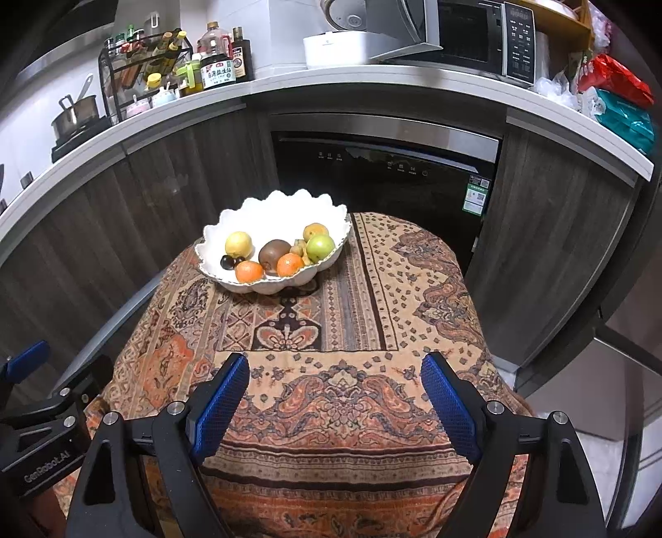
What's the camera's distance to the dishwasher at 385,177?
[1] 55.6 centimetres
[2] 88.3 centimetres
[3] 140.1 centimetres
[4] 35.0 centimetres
1
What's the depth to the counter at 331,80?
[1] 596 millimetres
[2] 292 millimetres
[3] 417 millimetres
3
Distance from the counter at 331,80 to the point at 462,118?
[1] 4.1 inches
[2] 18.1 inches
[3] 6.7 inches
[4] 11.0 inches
4
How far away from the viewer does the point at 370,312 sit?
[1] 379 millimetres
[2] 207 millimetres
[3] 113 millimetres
1
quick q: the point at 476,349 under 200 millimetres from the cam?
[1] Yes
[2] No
2
